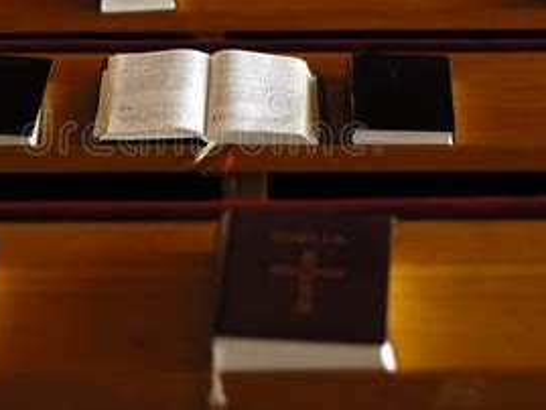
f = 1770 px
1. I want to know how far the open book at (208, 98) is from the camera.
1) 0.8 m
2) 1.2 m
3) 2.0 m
3
